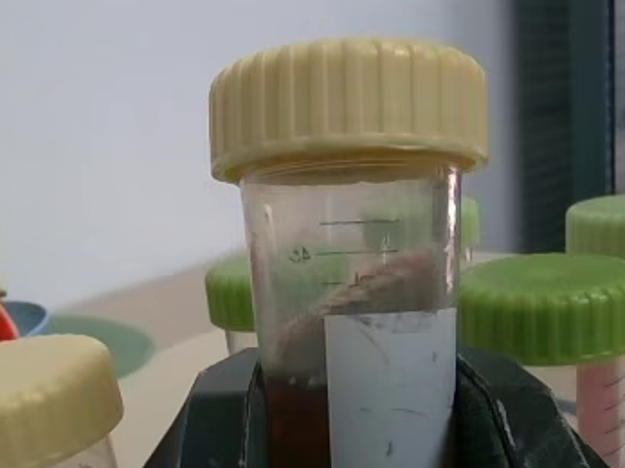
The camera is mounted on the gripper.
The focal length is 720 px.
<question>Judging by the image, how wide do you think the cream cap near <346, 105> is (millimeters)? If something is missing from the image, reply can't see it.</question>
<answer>13 millimetres</answer>
